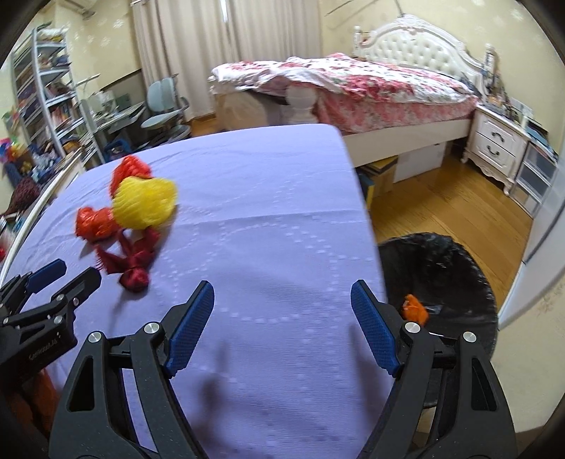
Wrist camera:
Prompt: The surface at <128, 331> or the surface at <159, 82>, farther from camera?
Response: the surface at <159, 82>

Prompt: How much deeper does the surface at <384, 113> sit in the image than the surface at <444, 269>?
Response: 456 millimetres

Prompt: Estimate how far from the lens the surface at <305, 54> is.
Response: 2411 millimetres

Prompt: Distance of the surface at <372, 327> from the lens?
Response: 82 millimetres

Prompt: Give me the depth of the surface at <359, 244>.
Response: 166 millimetres

Prompt: Distance, the surface at <359, 244> to the surface at <444, 269>?
Response: 257 millimetres

